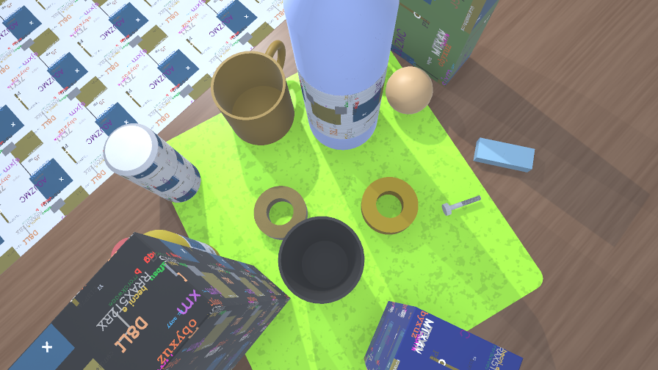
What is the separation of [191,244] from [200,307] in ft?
0.738

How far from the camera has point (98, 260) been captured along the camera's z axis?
0.521 metres

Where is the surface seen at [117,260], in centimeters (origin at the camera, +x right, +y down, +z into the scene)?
(-10.7, 3.8, 21.9)

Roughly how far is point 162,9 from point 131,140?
1.099 metres

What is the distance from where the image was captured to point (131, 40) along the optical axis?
1.314 m

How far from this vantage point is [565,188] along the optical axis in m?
0.521

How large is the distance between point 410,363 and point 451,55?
34.4 cm

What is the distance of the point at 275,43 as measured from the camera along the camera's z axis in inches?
19.74

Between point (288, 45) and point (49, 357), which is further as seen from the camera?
point (288, 45)

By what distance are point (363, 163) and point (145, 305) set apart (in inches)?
14.18

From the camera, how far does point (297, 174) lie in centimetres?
53.7

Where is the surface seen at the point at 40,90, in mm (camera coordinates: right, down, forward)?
(-858, -280, 1286)

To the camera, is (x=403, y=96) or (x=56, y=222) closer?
(x=403, y=96)

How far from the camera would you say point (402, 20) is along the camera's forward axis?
1.643 feet

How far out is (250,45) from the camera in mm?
1296

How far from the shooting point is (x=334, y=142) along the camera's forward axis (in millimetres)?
517

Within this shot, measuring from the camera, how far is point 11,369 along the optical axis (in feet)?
0.684

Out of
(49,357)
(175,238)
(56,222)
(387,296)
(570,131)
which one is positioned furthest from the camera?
(56,222)

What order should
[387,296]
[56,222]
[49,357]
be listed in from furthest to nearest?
[56,222] → [387,296] → [49,357]

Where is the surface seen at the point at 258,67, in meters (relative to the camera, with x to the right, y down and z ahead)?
(-0.083, -0.140, 0.515)

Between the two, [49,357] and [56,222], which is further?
[56,222]

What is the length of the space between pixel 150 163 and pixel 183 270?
21.2 centimetres

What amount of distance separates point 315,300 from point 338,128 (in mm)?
183
